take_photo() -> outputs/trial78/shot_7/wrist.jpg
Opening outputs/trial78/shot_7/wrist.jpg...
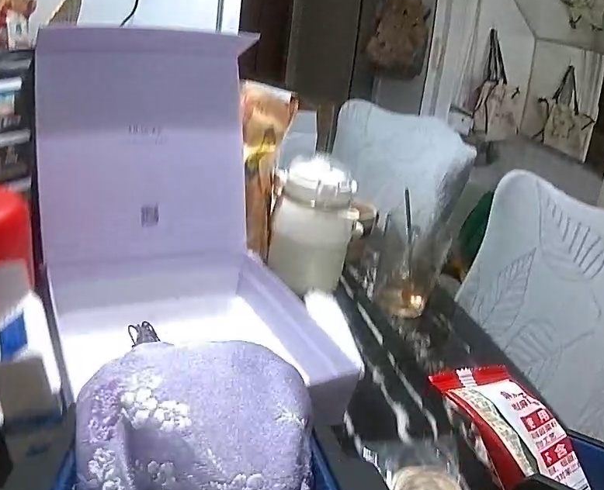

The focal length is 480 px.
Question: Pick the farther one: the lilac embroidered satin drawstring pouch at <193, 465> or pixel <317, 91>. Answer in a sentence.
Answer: As for the lilac embroidered satin drawstring pouch at <193, 465> and pixel <317, 91>, the farther away is pixel <317, 91>.

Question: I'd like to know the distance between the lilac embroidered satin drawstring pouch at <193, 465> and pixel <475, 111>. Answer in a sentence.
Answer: The direct distance between the lilac embroidered satin drawstring pouch at <193, 465> and pixel <475, 111> works out to 2.30 m.

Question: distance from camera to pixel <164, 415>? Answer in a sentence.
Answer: In this image, the depth of pixel <164, 415> is roughly 0.09 m.

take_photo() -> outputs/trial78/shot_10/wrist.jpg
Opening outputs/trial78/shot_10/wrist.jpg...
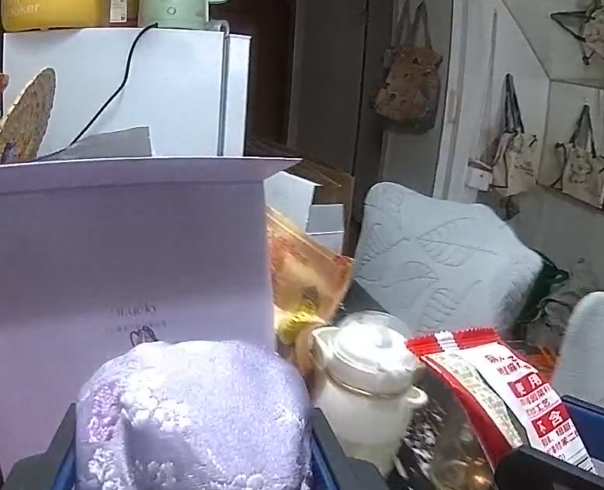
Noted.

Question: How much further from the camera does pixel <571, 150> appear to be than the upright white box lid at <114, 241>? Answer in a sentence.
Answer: The front-to-back separation from the upright white box lid at <114, 241> back to pixel <571, 150> is 1.90 m.

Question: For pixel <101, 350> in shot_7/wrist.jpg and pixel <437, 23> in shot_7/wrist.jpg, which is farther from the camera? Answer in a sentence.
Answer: Of pixel <101, 350> in shot_7/wrist.jpg and pixel <437, 23> in shot_7/wrist.jpg, the one with the larger depth is pixel <437, 23> in shot_7/wrist.jpg.

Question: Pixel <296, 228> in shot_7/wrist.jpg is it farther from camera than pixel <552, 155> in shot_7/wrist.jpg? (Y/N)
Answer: N

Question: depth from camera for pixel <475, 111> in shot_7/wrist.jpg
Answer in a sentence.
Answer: From the lens, pixel <475, 111> in shot_7/wrist.jpg is about 2.11 m away.

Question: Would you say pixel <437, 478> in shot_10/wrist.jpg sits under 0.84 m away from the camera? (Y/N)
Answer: Y

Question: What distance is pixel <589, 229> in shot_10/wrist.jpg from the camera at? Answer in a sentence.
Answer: Relative to the camera, pixel <589, 229> in shot_10/wrist.jpg sits at a depth of 2.09 m.

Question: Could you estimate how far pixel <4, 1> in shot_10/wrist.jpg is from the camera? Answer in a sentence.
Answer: From the lens, pixel <4, 1> in shot_10/wrist.jpg is about 0.72 m away.

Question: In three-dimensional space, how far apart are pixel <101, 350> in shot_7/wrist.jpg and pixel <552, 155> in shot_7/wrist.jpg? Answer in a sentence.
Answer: Pixel <101, 350> in shot_7/wrist.jpg and pixel <552, 155> in shot_7/wrist.jpg sit about 2.55 m from each other.

